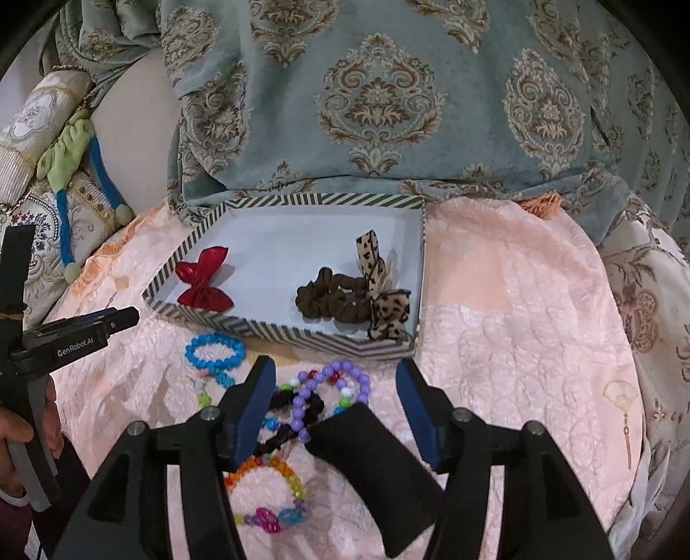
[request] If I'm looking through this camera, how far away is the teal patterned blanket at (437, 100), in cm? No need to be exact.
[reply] 30 centimeters, roughly.
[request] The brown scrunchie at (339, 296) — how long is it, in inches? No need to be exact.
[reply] 3 inches, roughly.
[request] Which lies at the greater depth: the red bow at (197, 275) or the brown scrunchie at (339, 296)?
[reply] My answer is the red bow.
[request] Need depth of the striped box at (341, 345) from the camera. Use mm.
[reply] Close to 208 millimeters.
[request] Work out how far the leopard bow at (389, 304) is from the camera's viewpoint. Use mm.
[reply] About 186 millimeters.
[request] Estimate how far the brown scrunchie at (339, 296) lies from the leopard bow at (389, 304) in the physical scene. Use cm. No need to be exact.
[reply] Roughly 6 centimeters.
